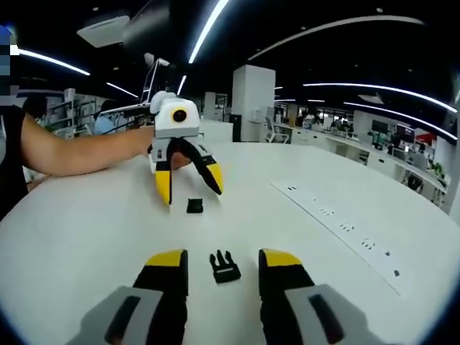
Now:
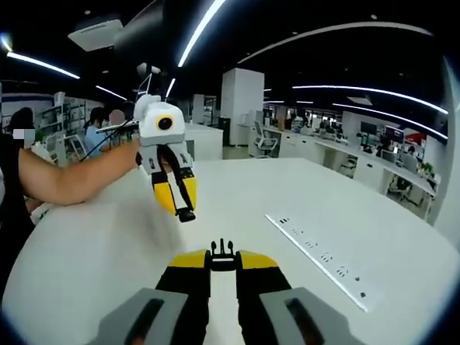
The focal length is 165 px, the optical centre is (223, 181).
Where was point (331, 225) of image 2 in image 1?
[347, 198]
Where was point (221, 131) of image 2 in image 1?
[231, 124]
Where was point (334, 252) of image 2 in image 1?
[355, 223]
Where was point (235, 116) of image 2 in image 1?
[246, 113]
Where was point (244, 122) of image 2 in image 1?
[255, 118]
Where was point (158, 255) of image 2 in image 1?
[139, 213]
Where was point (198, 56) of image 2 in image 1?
[208, 53]
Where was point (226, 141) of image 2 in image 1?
[237, 136]
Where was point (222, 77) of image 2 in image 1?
[233, 74]
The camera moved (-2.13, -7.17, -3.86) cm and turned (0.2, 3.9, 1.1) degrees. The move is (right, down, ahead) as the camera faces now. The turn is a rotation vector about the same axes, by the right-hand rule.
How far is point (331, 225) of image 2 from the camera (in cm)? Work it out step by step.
Same point in image 1: (347, 198)
Lens distortion: too large to triangulate
Depth: about 30.7 cm
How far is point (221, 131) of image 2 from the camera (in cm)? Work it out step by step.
Same point in image 1: (231, 124)
Lens distortion: small
Without the rotation = (231, 124) rotated by (-0.2, -3.9, -1.1) degrees = (219, 125)
Parallax in y = 125 - 131 = -6 px, too small to triangulate
Depth: about 209.9 cm
